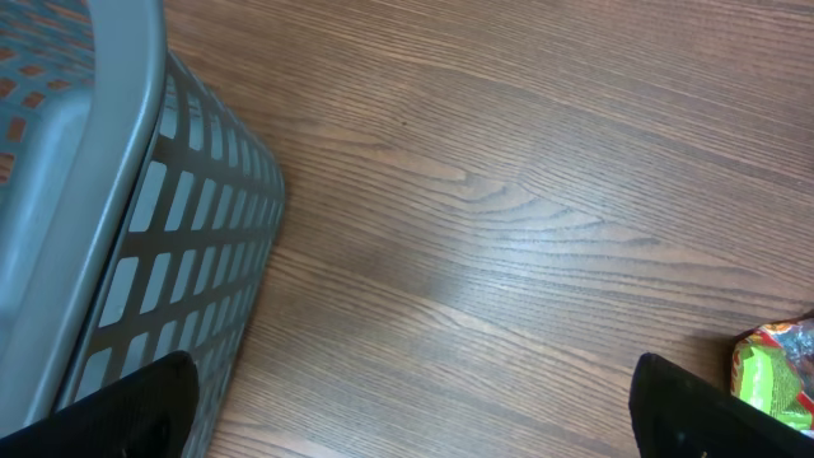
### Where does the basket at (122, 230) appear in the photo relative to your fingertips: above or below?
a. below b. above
b

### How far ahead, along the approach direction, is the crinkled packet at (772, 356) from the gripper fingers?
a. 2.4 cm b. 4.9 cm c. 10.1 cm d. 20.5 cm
d

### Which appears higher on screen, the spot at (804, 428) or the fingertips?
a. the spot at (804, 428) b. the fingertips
b

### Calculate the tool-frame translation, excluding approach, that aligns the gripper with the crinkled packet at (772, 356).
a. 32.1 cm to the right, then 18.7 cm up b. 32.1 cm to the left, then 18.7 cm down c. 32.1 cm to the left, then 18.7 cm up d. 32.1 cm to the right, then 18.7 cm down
d

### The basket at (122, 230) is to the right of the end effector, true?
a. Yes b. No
b

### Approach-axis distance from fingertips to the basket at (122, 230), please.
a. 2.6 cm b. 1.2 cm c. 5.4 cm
c

